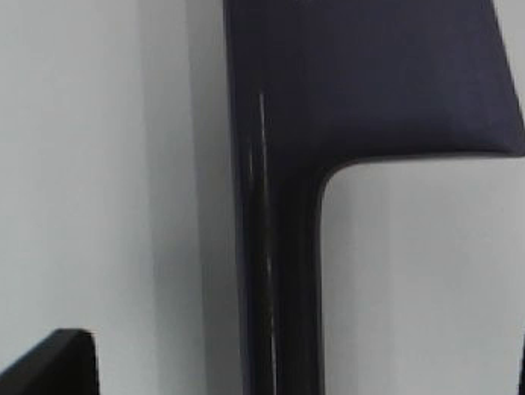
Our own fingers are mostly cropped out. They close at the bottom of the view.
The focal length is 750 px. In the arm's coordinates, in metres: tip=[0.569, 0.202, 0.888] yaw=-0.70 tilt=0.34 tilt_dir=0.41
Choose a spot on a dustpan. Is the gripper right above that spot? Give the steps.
Dustpan: pixel (357, 18)
Where the gripper would land: (227, 237)
Offset right in the picture ≈ 0.054 m
Offset up in the picture ≈ 0.090 m
Picture right, in the arm's axes = (cos(yaw), sin(yaw)) = (cos(-0.70), sin(-0.70)) = (0.765, -0.644)
Picture up, in the arm's axes = (-sin(yaw), cos(yaw)) = (0.644, 0.765)
Move = offset right × picture right + offset up × picture up = 0.054 × (0.765, -0.644) + 0.090 × (0.644, 0.765) = (0.099, 0.034) m
Goal = tip + move = (0.569, 0.202) + (0.099, 0.034) = (0.668, 0.236) m
Distance to move = √(0.099² + 0.034²) = 0.105 m
Lined up (within 0.02 m)? 0.105 ≥ 0.02, so no
